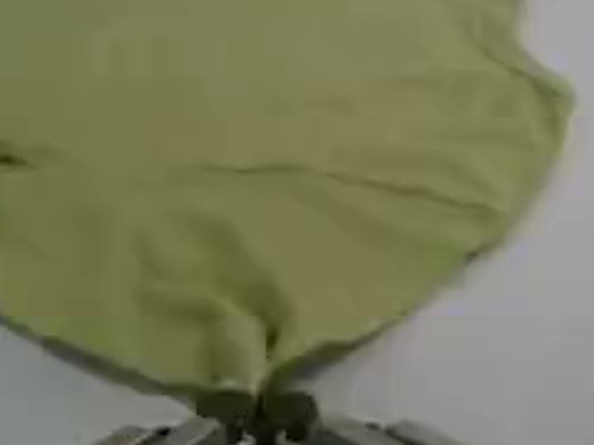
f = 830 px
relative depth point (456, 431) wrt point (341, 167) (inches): -3.8
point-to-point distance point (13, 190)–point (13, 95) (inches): 2.8
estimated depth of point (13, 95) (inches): 13.9
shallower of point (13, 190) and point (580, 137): point (13, 190)
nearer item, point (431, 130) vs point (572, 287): point (572, 287)
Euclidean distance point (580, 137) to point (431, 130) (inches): 2.6
